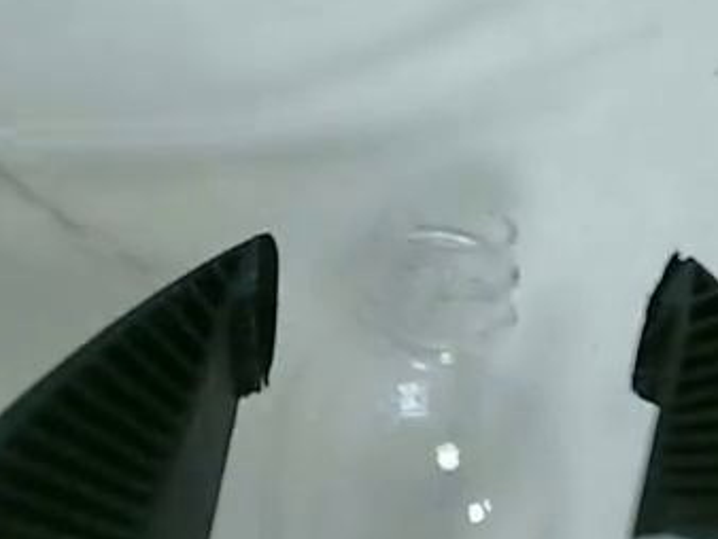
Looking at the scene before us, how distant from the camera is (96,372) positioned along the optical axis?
0.351 ft

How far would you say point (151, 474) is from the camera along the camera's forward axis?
0.319 ft

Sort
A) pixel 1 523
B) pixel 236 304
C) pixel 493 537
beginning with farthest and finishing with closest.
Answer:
pixel 493 537 > pixel 236 304 > pixel 1 523

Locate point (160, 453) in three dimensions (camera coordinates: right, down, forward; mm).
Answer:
(-20, 19, 100)

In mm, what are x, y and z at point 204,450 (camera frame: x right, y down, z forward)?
(-18, 21, 113)

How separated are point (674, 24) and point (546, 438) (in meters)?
0.071

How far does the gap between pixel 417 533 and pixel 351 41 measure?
0.085m

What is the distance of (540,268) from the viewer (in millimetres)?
156

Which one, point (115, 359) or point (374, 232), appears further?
point (374, 232)

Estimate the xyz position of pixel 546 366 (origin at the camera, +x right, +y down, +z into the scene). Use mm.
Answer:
(31, 16, 161)

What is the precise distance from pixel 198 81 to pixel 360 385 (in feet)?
0.184

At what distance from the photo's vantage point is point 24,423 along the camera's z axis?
0.099m

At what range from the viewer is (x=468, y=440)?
165 mm

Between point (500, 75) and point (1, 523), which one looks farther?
point (500, 75)

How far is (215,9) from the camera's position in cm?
13.8

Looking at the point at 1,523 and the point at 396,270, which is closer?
the point at 1,523

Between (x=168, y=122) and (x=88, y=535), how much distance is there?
7.1 cm

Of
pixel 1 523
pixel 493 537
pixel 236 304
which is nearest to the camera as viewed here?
pixel 1 523

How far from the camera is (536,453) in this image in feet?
0.547

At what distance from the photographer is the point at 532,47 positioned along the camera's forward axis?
0.145 metres

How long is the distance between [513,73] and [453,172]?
0.018 m

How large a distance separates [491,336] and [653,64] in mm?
50

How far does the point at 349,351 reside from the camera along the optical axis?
0.158m
